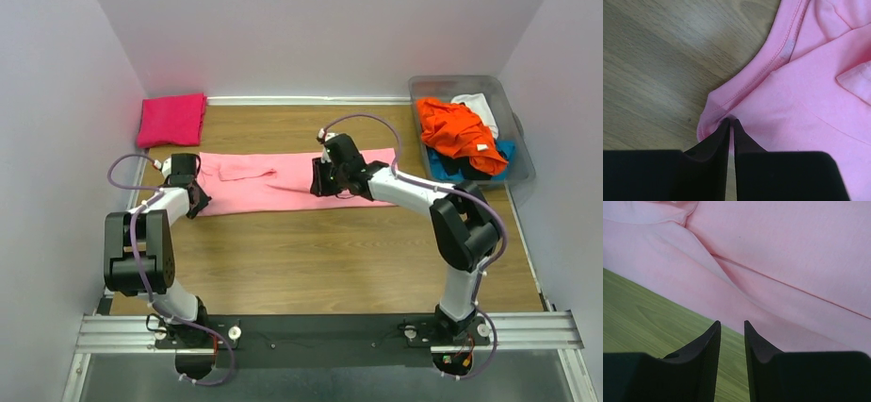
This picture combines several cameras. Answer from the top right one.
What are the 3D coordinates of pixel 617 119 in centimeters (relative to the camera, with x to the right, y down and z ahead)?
(-10.5, 1.4, 14.1)

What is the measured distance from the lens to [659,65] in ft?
0.435

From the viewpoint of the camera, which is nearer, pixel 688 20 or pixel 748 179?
pixel 748 179

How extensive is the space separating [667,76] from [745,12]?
8.2 cm

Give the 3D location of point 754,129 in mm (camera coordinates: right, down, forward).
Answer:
(15, 25, 152)

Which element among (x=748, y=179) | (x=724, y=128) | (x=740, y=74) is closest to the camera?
(x=748, y=179)

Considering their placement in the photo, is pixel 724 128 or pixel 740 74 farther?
pixel 740 74

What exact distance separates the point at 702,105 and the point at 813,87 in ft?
0.332

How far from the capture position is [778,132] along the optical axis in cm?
15.5

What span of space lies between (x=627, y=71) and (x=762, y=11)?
0.120 metres

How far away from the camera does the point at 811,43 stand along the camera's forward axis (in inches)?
5.50

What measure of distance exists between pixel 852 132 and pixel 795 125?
2.61 inches

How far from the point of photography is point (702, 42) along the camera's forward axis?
0.132 metres

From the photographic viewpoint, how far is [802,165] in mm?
32

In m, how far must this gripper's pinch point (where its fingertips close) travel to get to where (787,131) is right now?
0.055

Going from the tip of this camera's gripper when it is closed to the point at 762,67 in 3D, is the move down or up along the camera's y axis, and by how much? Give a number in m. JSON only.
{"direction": "up", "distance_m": 0.047}

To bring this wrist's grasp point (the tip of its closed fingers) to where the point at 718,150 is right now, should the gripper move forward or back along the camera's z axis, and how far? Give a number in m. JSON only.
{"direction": "back", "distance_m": 0.069}

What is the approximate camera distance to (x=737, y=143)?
90 mm

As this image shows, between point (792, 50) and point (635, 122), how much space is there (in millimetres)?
151

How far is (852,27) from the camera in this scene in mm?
139

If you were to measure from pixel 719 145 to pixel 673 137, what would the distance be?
0.269ft

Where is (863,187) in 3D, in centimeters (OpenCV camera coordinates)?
(15.1, 10.2, 19.6)

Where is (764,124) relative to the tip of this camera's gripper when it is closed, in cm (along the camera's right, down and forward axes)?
(3.0, 0.3, 0.1)

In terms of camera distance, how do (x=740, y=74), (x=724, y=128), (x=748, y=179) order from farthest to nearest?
(x=740, y=74) > (x=724, y=128) > (x=748, y=179)

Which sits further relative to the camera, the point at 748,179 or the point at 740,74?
the point at 740,74

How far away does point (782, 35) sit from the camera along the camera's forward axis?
0.136 meters

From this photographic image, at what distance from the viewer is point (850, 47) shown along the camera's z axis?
142 millimetres
